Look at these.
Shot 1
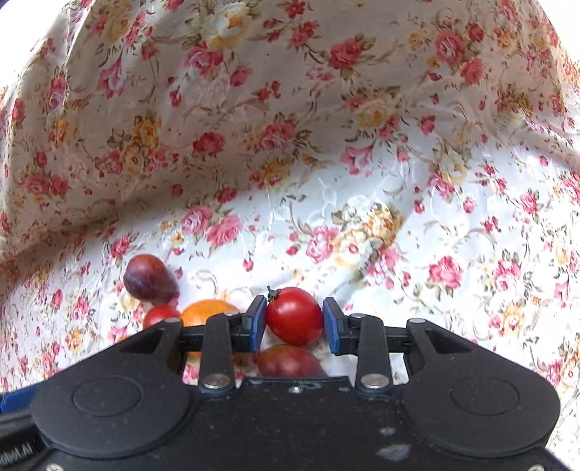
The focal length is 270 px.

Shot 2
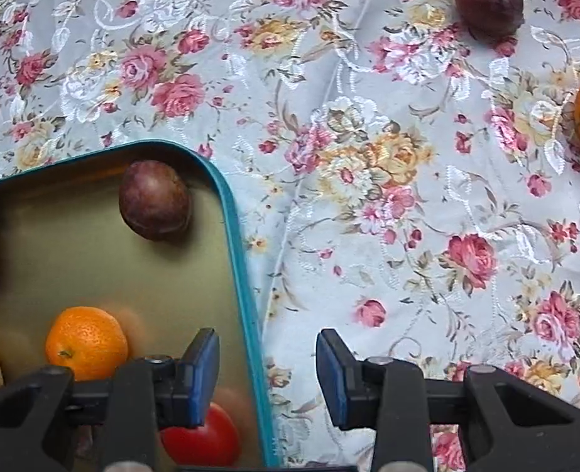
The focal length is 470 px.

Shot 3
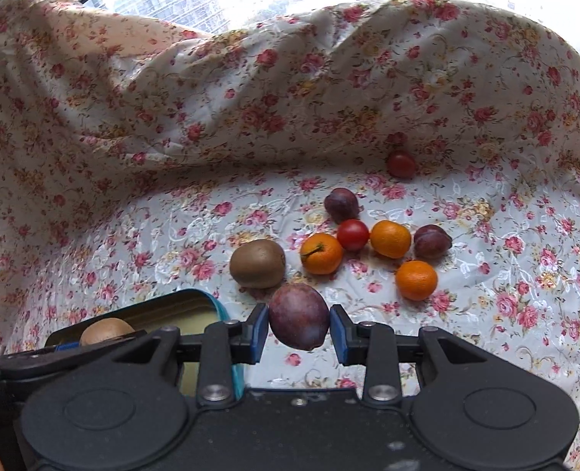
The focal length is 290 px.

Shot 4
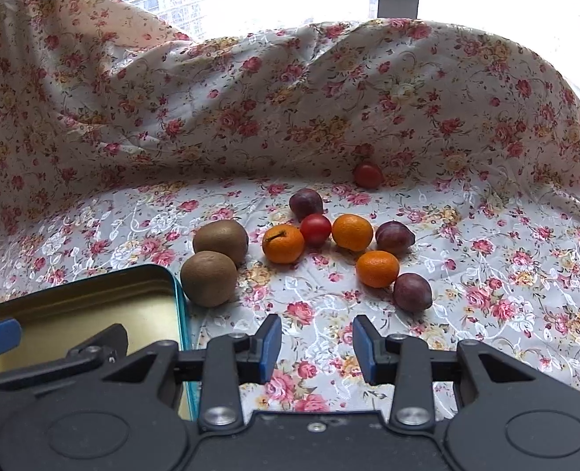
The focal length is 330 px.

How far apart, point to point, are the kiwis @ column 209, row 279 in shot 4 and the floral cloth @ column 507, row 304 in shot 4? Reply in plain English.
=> They're about 302 mm apart.
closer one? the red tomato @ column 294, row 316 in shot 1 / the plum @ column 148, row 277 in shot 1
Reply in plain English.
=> The red tomato, by the look of it.
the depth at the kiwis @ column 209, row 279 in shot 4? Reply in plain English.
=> Roughly 290 mm.
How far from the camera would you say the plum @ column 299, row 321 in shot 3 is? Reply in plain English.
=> 123 mm from the camera.
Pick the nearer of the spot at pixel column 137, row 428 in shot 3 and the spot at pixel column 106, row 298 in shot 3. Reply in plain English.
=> Looks like the spot at pixel column 137, row 428 in shot 3.
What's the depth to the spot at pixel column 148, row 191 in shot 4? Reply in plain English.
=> I'd estimate 450 mm.
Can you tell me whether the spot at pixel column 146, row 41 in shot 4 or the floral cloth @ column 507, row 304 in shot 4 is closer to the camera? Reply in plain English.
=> That's the floral cloth @ column 507, row 304 in shot 4.
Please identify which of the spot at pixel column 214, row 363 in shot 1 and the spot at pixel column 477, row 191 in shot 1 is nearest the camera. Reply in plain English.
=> The closer one is the spot at pixel column 214, row 363 in shot 1.
